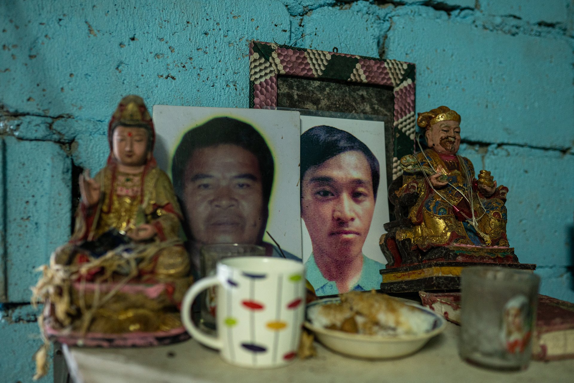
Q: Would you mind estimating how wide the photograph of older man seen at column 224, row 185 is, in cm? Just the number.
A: 15.6
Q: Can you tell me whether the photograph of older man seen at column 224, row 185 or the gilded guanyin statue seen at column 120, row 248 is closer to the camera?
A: gilded guanyin statue
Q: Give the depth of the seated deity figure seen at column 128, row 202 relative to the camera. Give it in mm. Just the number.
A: 666
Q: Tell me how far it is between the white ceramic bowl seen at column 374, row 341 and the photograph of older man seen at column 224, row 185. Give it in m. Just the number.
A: 0.307
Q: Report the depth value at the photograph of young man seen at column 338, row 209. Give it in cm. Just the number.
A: 84.8
